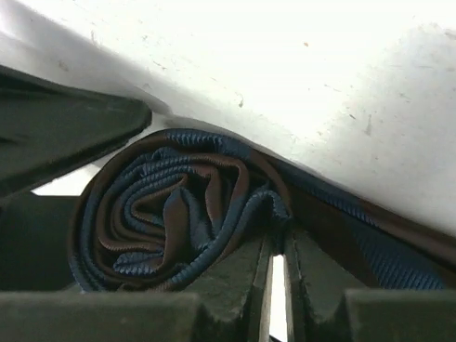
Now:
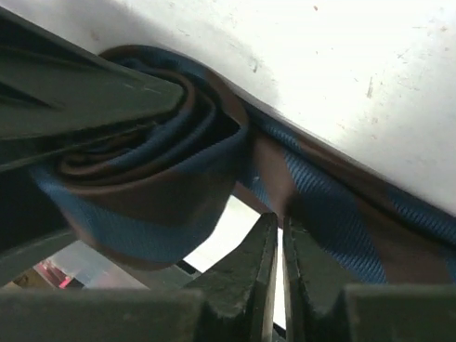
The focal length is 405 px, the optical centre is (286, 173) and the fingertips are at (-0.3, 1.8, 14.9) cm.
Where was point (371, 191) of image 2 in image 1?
[384, 224]
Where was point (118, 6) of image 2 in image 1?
[86, 40]
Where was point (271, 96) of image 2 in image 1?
[261, 132]
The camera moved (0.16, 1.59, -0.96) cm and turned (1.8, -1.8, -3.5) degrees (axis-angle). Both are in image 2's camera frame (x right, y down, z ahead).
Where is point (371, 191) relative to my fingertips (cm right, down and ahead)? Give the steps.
In image 1: (384, 224)
Lens distortion: small
Corrected for the turn = (384, 224) rotated by (-1.8, 1.8, 3.5) degrees = (394, 244)
Parallax in y = 244 − 191 = 53 px
Pixels from centre = 244 − 173 = 71 px
Depth = (focal length × move down − pixels from centre × move ahead) ÷ parallax = (405 × 1.59 − 71 × (-0.96)) ÷ 53 = (643.95 − (-68.16)) ÷ 53 = 712.11 ÷ 53 = 13.4 cm
Right of the camera = (x − centre x) × depth ÷ focal length = (371 − 286) × 13.4 ÷ 405 = 2.8 cm
Down from the camera = (y − centre y) × depth ÷ focal length = (191 − 173) × 13.4 ÷ 405 = 0.6 cm
Offset = (right, down, depth) − fingertips = (2.8, 0.6, 13.4) − (-0.3, 1.8, 14.9) = (3.1, -1.2, -1.5) cm
Would closing now pinch that exact spot? no
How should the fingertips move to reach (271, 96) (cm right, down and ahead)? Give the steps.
In image 1: (261, 132)
Lens distortion: small
Corrected for the turn = (261, 132) rotated by (-1.8, 1.8, 3.5) degrees = (276, 144)
Parallax in y = 144 − 96 = 48 px
Pixels from centre = 144 − 173 = -29 px
Depth = (focal length × move down − pixels from centre × move ahead) ÷ parallax = (405 × 1.59 − (-29) × (-0.96)) ÷ 48 = (643.95 − 27.84) ÷ 48 = 616.11 ÷ 48 = 12.8 cm
Right of the camera = (x − centre x) × depth ÷ focal length = (271 − 286) × 12.8 ÷ 405 = -0.5 cm
Down from the camera = (y − centre y) × depth ÷ focal length = (96 − 173) × 12.8 ÷ 405 = -2.4 cm
Offset = (right, down, depth) − fingertips = (-0.5, -2.4, 12.8) − (-0.3, 1.8, 14.9) = (-0.2, -4.2, -2.1) cm
Would closing now pinch that exact spot? no
